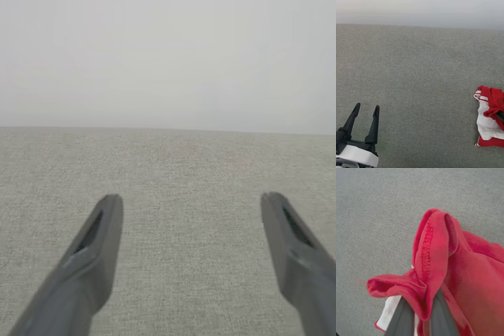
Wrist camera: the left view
the depth at the surface at (314, 317)? -> 7.0 cm
Report the depth value at the surface at (335, 121). -> 67.9 cm
Of the two, the surface at (283, 69) and the surface at (279, 325), which one is farther back? -> the surface at (283, 69)
I want to know how far the surface at (292, 290) is from the camera. -> 7.9 cm
What's the distance between the surface at (276, 75) and the surface at (292, 290)? -> 60.1 cm
How far away does the surface at (232, 10) sit from the point where this was shot? -> 55.5 cm
How much distance separates the camera from the surface at (276, 75)? -> 62.0 cm
